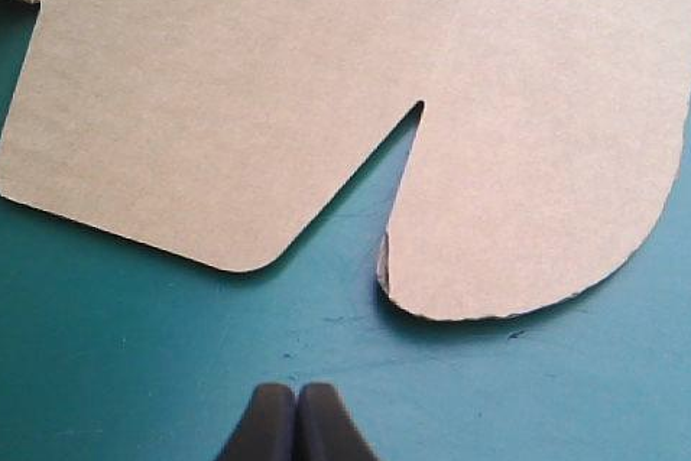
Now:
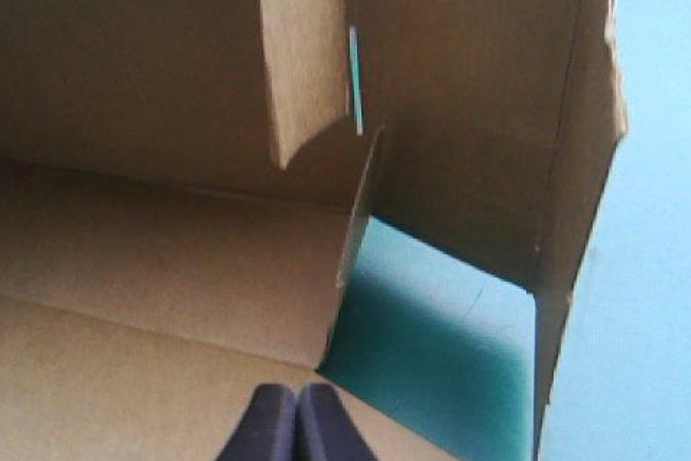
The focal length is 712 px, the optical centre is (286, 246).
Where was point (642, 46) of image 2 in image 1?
out of view
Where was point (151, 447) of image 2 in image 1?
[118, 136]
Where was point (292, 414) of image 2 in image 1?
on the gripper
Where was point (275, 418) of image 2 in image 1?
on the gripper
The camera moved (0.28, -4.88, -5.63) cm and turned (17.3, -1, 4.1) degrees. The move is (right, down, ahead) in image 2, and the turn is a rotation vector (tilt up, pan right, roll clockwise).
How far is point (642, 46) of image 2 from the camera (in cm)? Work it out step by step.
Same point in image 1: out of view, so can't triangulate
Depth by eye ≈ 54.7 cm
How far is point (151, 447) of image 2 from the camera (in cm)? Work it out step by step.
Same point in image 1: (118, 136)
Lens distortion: small
Without the rotation = (118, 136) rotated by (-17.3, 1, -4.1) degrees = (131, 364)
Disparity in y = 364 - 447 = -83 px
Pixels from centre = 364 - 246 = 118 px
Depth = (focal length * move down - pixels from centre * move ahead) / disparity = (712 * (-4.88) - 118 * (-5.63)) / (-83) = (-3474.56 - (-664.34)) / (-83) = -2810.22 / (-83) = 33.9 cm
